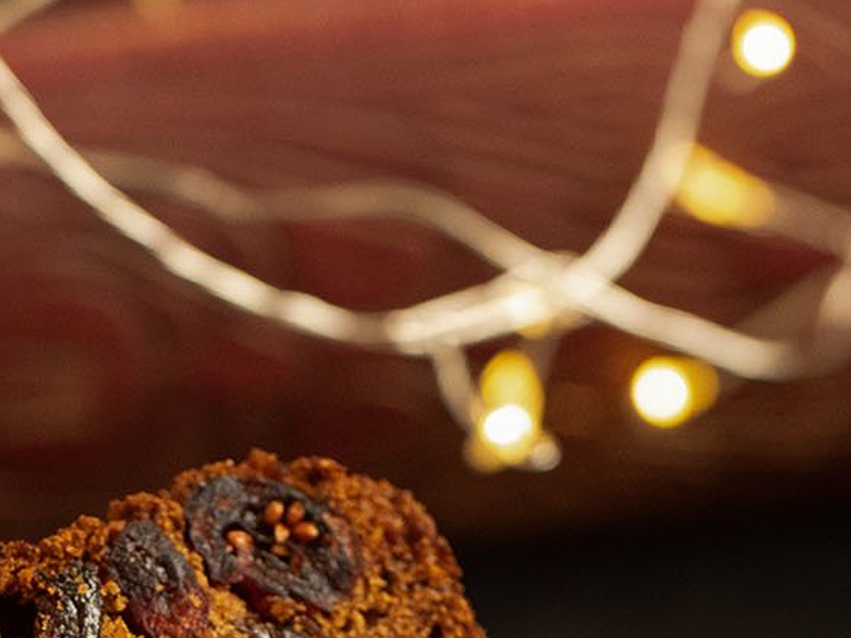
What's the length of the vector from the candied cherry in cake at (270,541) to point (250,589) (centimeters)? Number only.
0.5
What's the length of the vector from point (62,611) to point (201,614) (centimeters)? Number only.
1.1
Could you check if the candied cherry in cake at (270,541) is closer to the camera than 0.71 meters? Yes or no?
yes
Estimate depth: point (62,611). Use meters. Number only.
0.333
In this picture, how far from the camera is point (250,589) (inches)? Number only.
13.4
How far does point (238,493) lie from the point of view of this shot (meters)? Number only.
0.343
